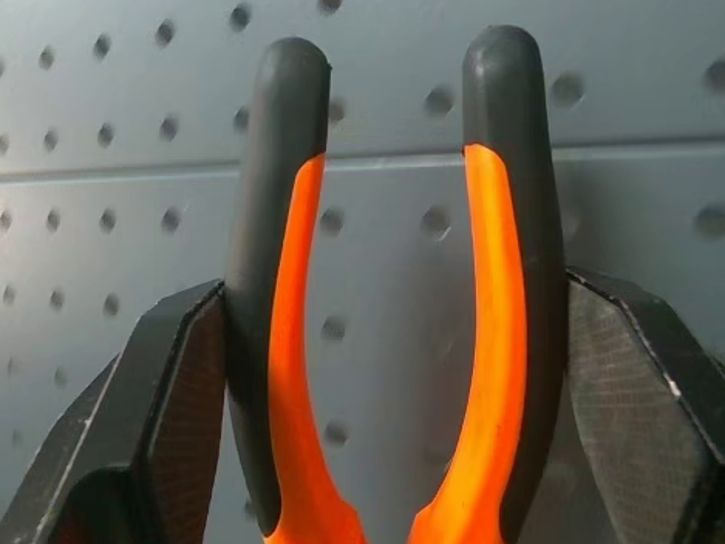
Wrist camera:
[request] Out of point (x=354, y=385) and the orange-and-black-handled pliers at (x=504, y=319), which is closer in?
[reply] orange-and-black-handled pliers at (x=504, y=319)
